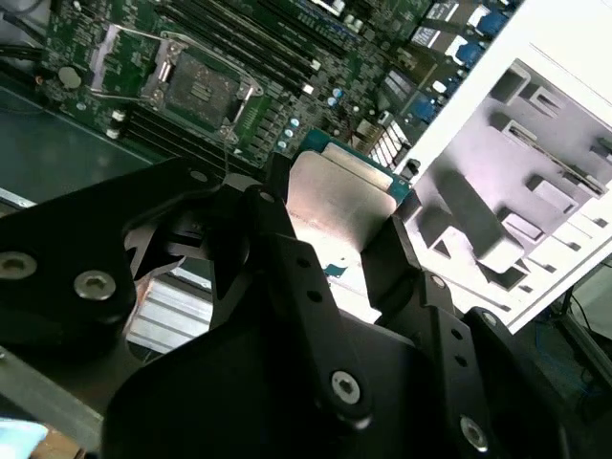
1. Camera-to-cpu seen at (335, 195) range?
Approximately 147mm.
2. Let me know whether point (273, 67) is farther from the camera than 140mm. True or false?
True.
3. Taking depth into account, what's the distance between the cpu seen at (335, 195) and point (522, 162)?
Approximately 349mm.
4. the depth at point (539, 234)?
Approximately 444mm.
5. Please tell me the depth of point (522, 162) as seen from the camera.
Approximately 408mm.
